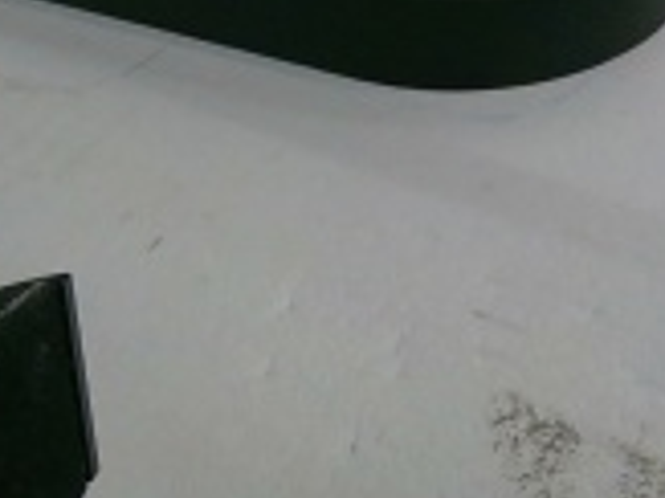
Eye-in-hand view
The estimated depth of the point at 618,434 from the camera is 17.0 cm.
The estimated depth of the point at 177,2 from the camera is 28.4 cm.
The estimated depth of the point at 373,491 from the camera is 16.9 cm.
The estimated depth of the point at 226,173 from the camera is 24.2 cm.
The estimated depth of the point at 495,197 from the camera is 22.2 cm.
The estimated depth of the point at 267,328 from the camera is 20.2 cm.
